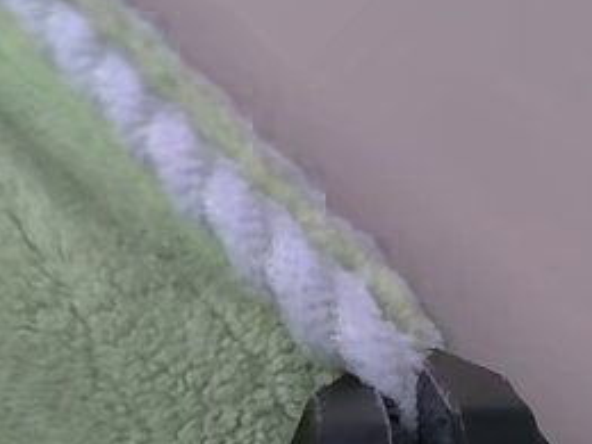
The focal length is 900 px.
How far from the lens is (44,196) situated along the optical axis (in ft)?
0.343

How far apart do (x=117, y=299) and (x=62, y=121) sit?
2.3 cm

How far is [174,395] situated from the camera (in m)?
0.098

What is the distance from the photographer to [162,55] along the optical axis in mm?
117

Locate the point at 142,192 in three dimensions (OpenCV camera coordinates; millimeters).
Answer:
(-17, -3, 103)

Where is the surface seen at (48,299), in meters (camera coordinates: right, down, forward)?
(-0.028, 0.009, 0.102)

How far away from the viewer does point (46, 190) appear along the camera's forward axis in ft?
0.344

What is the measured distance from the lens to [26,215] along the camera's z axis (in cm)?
10.4

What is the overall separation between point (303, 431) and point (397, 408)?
0.036ft

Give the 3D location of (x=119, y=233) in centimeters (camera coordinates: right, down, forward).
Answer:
(-2.0, 0.2, 10.3)

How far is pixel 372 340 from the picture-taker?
0.088 metres

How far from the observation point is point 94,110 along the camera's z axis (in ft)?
0.350

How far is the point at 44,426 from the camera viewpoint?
9.8 centimetres

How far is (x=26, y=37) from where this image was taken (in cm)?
11.3
